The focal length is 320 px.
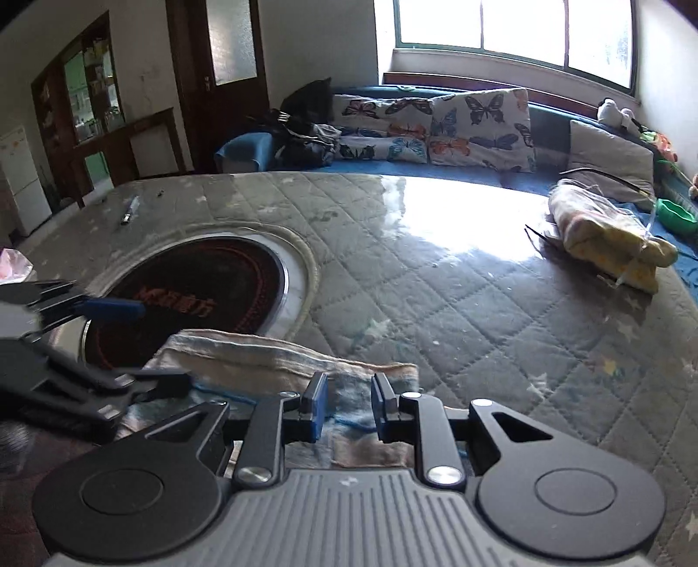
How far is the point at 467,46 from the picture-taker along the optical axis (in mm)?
1847

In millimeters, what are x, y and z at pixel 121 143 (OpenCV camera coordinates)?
(-2194, -1543, 2310)

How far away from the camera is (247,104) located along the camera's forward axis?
7.087ft

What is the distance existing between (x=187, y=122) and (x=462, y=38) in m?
2.361

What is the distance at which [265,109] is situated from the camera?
6.804ft

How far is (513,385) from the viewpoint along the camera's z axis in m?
0.198

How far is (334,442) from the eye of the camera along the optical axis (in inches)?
6.00

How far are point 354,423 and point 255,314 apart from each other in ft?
0.482

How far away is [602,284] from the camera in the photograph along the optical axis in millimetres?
268

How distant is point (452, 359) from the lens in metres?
0.220

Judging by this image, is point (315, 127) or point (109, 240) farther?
point (315, 127)

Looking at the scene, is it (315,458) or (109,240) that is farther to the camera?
(109,240)

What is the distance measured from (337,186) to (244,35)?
8.357ft

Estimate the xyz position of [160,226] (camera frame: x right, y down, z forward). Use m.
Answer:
(-0.289, -0.117, 0.432)

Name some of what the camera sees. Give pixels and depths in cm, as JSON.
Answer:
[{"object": "striped cloth", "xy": [262, 358], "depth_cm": 18.7}, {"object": "round black hob", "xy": [196, 297], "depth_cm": 29.7}]

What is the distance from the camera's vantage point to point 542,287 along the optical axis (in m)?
0.271

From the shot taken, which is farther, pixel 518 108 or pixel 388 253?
pixel 518 108
